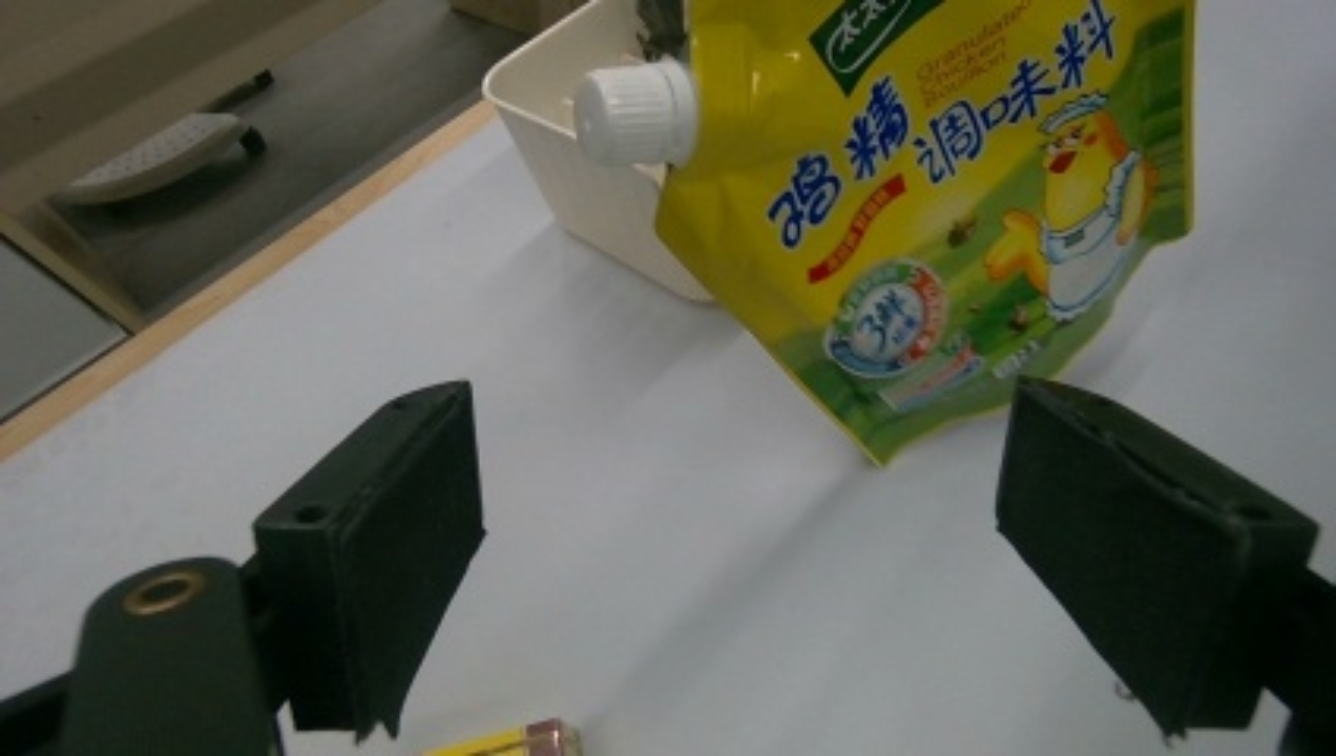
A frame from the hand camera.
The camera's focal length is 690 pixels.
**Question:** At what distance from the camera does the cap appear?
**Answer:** 14 centimeters

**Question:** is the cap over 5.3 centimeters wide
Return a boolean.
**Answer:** false

